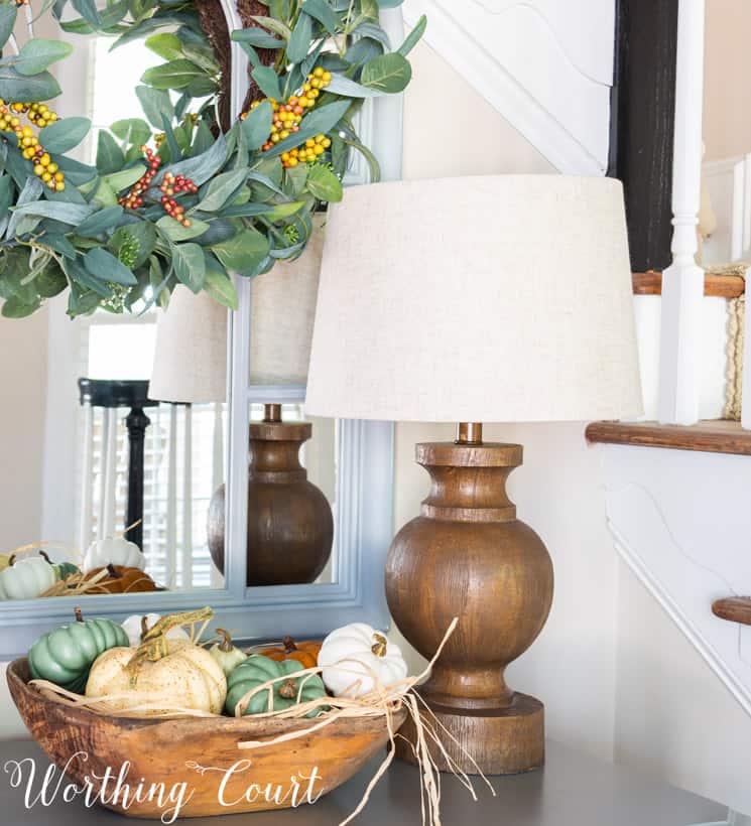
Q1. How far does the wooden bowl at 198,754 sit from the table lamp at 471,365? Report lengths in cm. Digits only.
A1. 51

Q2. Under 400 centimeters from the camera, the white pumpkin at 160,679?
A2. Yes

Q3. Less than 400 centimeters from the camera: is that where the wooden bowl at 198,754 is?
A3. Yes

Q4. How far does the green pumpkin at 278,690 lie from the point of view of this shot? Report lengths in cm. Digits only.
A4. 191

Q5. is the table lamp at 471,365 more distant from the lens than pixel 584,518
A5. No

